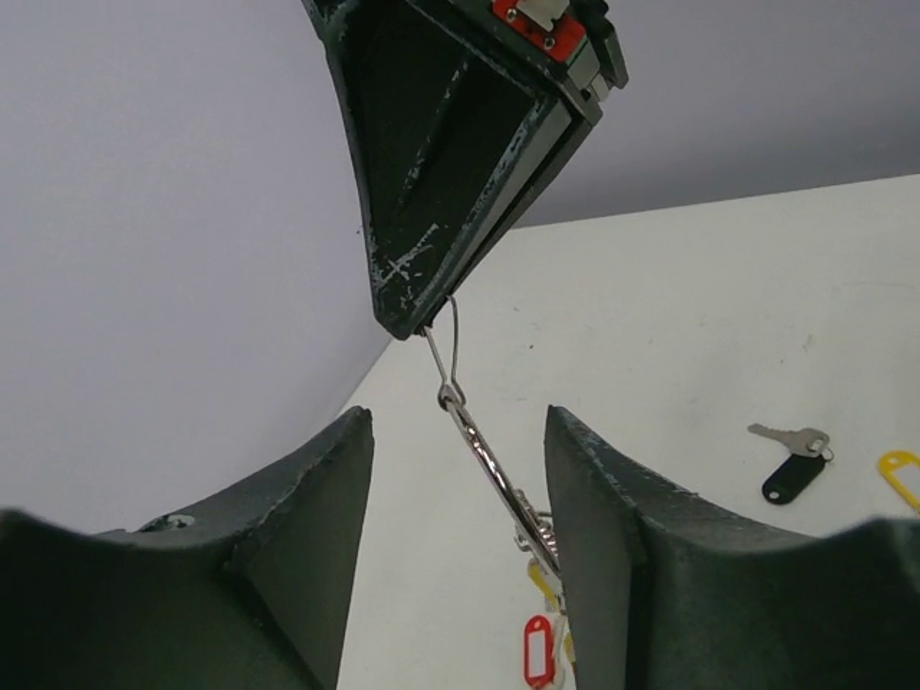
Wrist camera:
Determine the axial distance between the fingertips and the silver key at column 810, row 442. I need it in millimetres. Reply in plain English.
Moving straight along its axis, the tool tip reaches the level of the silver key at column 810, row 442 after 122 millimetres.
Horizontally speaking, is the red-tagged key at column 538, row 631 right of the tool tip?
Yes
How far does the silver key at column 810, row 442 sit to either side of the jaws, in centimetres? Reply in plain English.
Lining my fingers up with the silver key at column 810, row 442 takes a sideways move of 24.2 centimetres to the right.
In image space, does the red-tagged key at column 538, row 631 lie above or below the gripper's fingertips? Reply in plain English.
The red-tagged key at column 538, row 631 appears below the gripper's fingertips in the picture.
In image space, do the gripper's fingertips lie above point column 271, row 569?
Yes.
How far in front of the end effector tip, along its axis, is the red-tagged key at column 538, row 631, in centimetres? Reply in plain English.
Ignoring sideways offset, the red-tagged key at column 538, row 631 is ahead of the fingertips along the approach axis by 2.2 centimetres.
